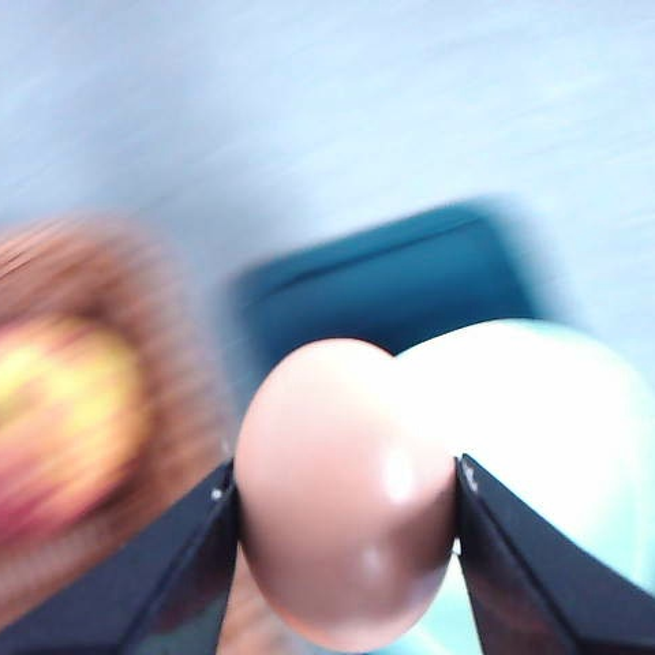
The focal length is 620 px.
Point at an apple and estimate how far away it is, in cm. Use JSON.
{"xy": [25, 423], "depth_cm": 20.4}
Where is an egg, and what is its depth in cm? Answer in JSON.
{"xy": [345, 474], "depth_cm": 10.2}
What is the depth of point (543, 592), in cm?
7.9
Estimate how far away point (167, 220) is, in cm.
32.5
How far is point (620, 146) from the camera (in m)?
0.40
